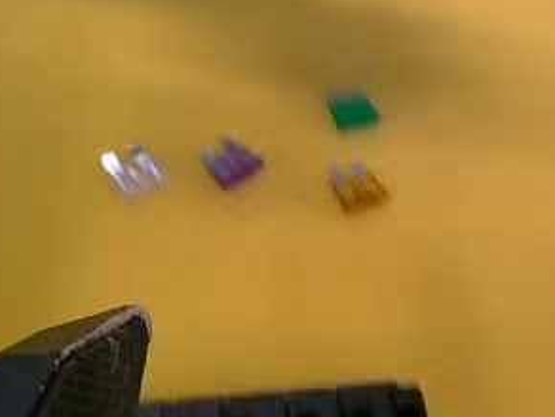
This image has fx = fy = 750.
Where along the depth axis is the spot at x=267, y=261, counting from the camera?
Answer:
246 mm
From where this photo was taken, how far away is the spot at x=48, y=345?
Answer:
80 mm
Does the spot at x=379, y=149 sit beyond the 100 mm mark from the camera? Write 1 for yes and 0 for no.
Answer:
1
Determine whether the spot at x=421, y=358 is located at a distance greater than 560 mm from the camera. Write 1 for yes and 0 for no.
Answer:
0
